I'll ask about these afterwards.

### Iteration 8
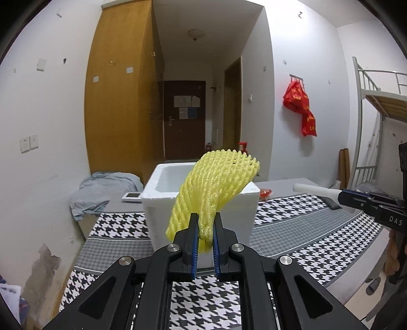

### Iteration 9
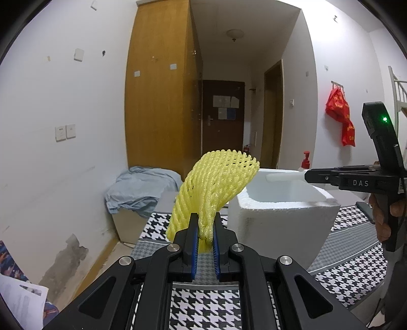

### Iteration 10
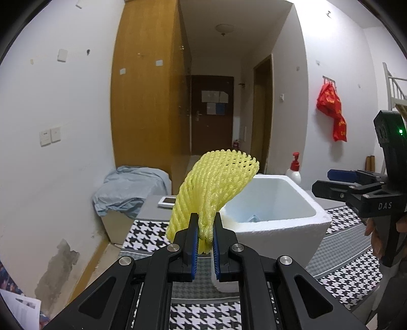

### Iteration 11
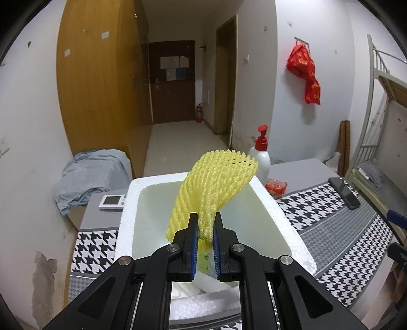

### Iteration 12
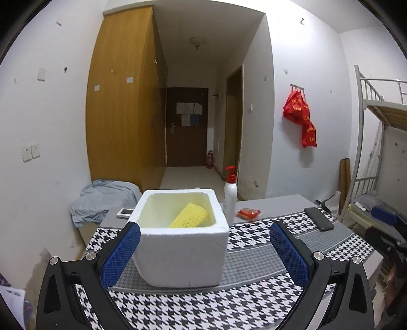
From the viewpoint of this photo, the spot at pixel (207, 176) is 133 inches away.
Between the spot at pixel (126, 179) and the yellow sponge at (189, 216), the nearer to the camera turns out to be the yellow sponge at (189, 216).
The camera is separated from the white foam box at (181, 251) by 9 inches.
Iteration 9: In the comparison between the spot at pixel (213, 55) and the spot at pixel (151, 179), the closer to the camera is the spot at pixel (151, 179).
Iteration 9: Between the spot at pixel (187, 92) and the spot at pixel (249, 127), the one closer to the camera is the spot at pixel (187, 92).
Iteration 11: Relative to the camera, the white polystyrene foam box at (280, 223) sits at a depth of 5 inches.
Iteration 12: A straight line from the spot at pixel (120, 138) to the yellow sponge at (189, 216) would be 51 inches long.
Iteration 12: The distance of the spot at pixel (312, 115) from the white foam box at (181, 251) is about 74 inches.
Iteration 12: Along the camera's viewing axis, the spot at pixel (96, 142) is 50 inches out.
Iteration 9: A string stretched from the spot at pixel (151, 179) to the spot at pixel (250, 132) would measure 119 inches.
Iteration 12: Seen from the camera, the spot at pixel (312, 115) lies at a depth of 55 inches.
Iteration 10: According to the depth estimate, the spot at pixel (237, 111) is 145 inches from the camera.
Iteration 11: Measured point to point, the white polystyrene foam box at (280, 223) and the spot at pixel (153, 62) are 150 inches apart.
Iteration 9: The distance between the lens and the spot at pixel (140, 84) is 50 inches.
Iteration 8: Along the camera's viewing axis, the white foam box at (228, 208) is 8 inches out.
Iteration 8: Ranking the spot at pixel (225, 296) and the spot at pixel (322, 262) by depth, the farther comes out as the spot at pixel (322, 262).
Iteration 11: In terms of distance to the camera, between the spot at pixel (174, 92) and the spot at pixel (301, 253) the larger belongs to the spot at pixel (174, 92).
